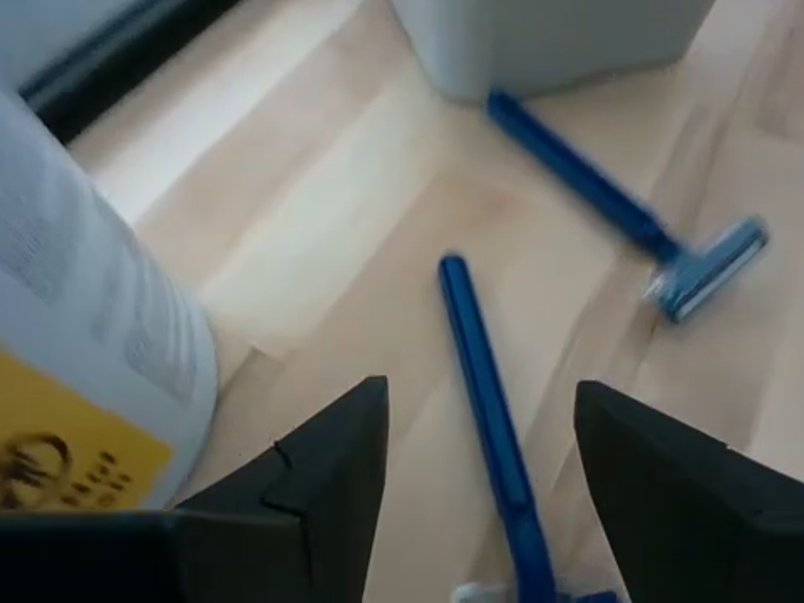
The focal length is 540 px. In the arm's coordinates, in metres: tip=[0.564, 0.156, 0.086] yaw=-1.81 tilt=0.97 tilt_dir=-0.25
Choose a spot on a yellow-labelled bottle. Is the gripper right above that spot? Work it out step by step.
Yellow-labelled bottle: pixel (9, 335)
Where the gripper would land: (469, 481)
Error right in the image ≈ -0.079 m
Error up in the image ≈ -0.002 m
Image right, in the arm's axes = (cos(yaw), sin(yaw)) = (cos(-1.81), sin(-1.81)) = (-0.237, -0.972)
Image up, in the arm's axes = (-sin(yaw), cos(yaw)) = (0.972, -0.237)
Move = error right × image right + error up × image up = -0.079 × (-0.237, -0.972) + (-0.002) × (0.972, -0.237) = (0.017, 0.077) m
Goal = tip + move = (0.564, 0.156) + (0.017, 0.077) = (0.581, 0.233) m
Distance to move = √(0.017² + 0.077²) = 0.079 m
Lined up (within 0.02 m)? 0.079 ≥ 0.02, so no
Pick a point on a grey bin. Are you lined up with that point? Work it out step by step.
Grey bin: pixel (545, 41)
Where the gripper would land: (469, 481)
Error right in the image ≈ 0.032 m
Error up in the image ≈ 0.149 m
Image right, in the arm's axes = (cos(yaw), sin(yaw)) = (cos(-1.81), sin(-1.81)) = (-0.237, -0.972)
Image up, in the arm's axes = (-sin(yaw), cos(yaw)) = (0.972, -0.237)
Move = error right × image right + error up × image up = 0.032 × (-0.237, -0.972) + 0.149 × (0.972, -0.237) = (0.137, -0.066) m
Goal = tip + move = (0.564, 0.156) + (0.137, -0.066) = (0.701, 0.090) m
Distance to move = √(0.137² + (-0.066)²) = 0.152 m
Lined up (within 0.02 m)? 0.152 ≥ 0.02, so no
